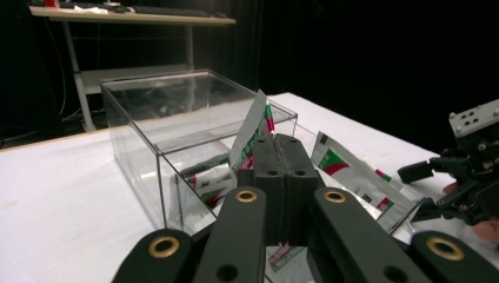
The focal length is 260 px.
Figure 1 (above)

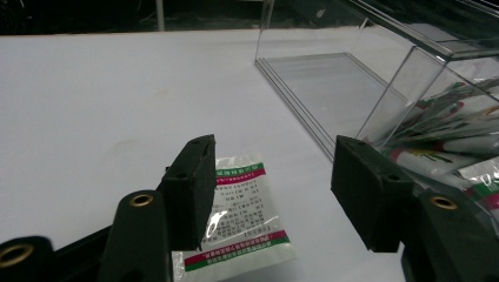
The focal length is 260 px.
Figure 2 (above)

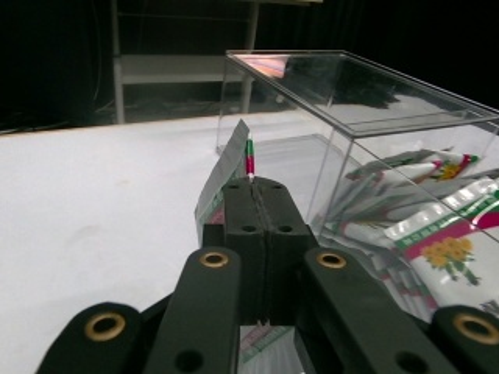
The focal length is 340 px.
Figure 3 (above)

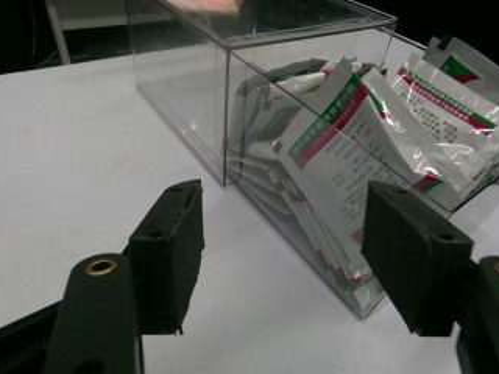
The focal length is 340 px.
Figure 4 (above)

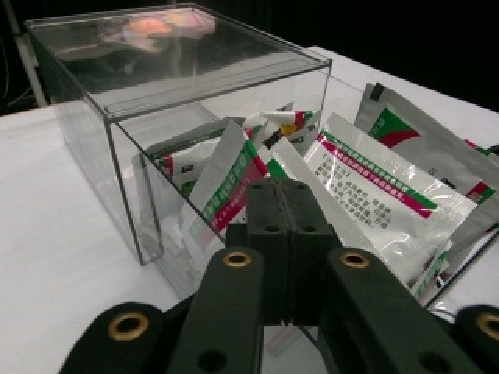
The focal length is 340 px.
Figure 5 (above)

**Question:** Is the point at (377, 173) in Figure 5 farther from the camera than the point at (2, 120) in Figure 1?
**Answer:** nope

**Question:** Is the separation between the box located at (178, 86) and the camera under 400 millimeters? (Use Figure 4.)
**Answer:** yep

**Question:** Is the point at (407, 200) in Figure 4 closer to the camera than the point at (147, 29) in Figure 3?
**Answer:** yep

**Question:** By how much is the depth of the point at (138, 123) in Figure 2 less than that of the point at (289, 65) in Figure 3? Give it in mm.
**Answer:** 145

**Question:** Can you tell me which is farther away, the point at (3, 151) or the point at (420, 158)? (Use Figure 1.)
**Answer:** point at (420, 158)

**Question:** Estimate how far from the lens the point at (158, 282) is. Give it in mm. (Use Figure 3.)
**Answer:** 229

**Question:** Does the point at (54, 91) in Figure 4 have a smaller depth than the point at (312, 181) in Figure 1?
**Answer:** nope

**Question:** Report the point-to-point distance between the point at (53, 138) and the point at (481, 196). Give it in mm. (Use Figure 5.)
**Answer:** 359

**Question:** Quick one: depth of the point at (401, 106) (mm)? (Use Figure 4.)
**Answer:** 174

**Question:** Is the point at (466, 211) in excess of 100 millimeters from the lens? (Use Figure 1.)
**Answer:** yep

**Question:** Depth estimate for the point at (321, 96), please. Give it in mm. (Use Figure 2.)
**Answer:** 265

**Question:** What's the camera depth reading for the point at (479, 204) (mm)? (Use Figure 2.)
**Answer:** 130

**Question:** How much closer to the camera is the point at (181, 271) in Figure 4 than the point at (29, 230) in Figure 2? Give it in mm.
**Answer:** 63

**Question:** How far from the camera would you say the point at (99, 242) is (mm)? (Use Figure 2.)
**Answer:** 63

